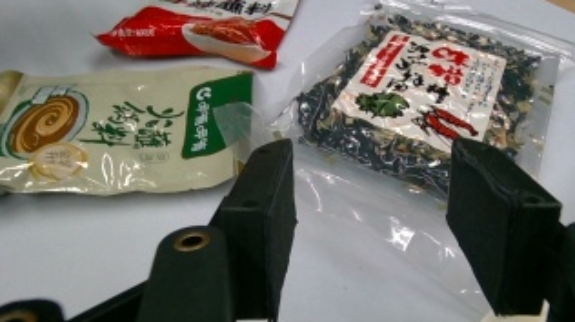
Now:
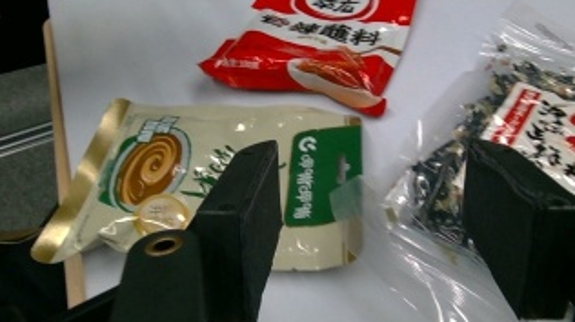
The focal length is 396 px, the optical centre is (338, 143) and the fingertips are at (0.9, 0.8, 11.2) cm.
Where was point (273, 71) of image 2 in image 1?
[170, 37]
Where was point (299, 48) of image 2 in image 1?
[195, 18]
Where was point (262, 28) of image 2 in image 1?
[159, 4]
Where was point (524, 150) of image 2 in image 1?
[393, 77]
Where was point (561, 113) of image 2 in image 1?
[425, 49]
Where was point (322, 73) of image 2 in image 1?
[215, 33]
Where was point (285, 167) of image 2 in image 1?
[183, 114]
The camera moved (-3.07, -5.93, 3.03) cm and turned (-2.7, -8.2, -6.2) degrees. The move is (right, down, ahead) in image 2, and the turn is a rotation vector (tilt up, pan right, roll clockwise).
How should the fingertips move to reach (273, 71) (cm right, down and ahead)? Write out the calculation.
Same point in image 1: (170, 37)
Lens distortion: small
Without the rotation = (170, 37) rotated by (2.7, 8.2, 6.2) degrees = (244, 8)
Disparity in y = 8 − 71 = -63 px
Pixels from centre = 8 − 143 = -135 px
Depth = (focal length × move down − pixels from centre × move ahead) ÷ disparity = (396 × (-5.93) − (-135) × 3.03) ÷ (-63) = (-2348.28 − (-409.05)) ÷ (-63) = -1939.23 ÷ (-63) = 30.8 cm
Right of the camera = (x − centre x) × depth ÷ focal length = (273 − 338) × 30.8 ÷ 396 = -5.1 cm
Down from the camera = (y − centre y) × depth ÷ focal length = (71 − 143) × 30.8 ÷ 396 = -5.6 cm
Offset = (right, down, depth) − fingertips = (-5.1, -5.6, 30.8) − (0.9, 0.8, 11.2) = (-6.0, -6.4, 19.6) cm
Is that point where the fingertips would close? no
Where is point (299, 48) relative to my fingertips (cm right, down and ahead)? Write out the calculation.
Same point in image 1: (195, 18)
Lens distortion: small
Without the rotation = (195, 18) rotated by (2.7, 8.2, 6.2) degrees = (269, -9)
Disparity in y = -9 − 48 = -57 px
Pixels from centre = -9 − 143 = -152 px
Depth = (focal length × move down − pixels from centre × move ahead) ÷ disparity = (396 × (-5.93) − (-152) × 3.03) ÷ (-57) = (-2348.28 − (-460.56)) ÷ (-57) = -1887.72 ÷ (-57) = 33.1 cm
Right of the camera = (x − centre x) × depth ÷ focal length = (299 − 338) × 33.1 ÷ 396 = -3.3 cm
Down from the camera = (y − centre y) × depth ÷ focal length = (48 − 143) × 33.1 ÷ 396 = -7.9 cm
Offset = (right, down, depth) − fingertips = (-3.3, -7.9, 33.1) − (0.9, 0.8, 11.2) = (-4.2, -8.7, 21.9) cm
Is that point where the fingertips would close? no
